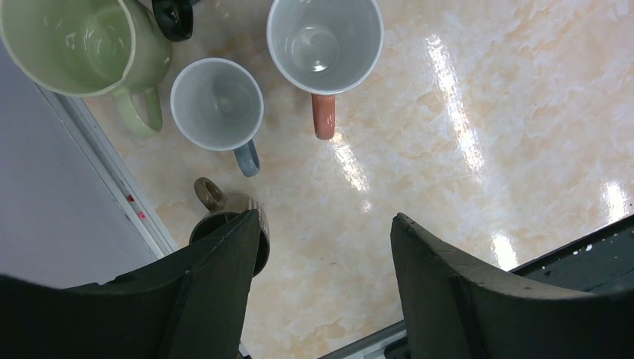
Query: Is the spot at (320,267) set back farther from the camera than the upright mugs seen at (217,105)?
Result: yes
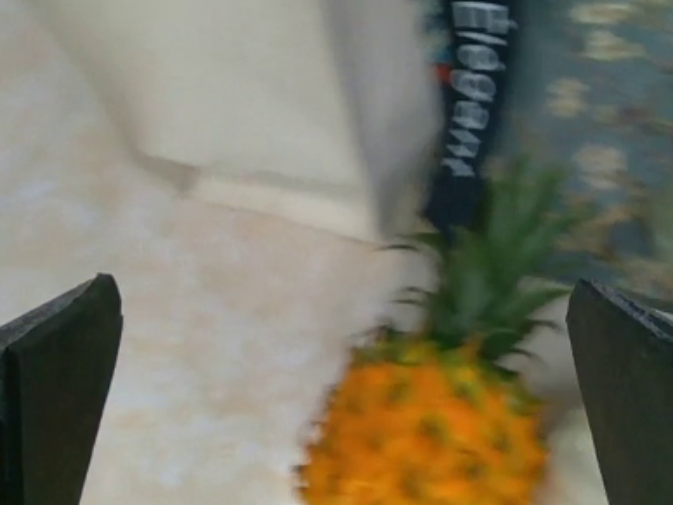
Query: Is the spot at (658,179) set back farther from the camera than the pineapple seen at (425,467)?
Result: yes
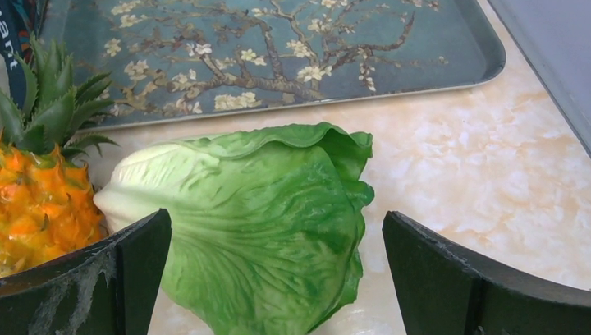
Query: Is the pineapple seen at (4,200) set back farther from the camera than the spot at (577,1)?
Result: no
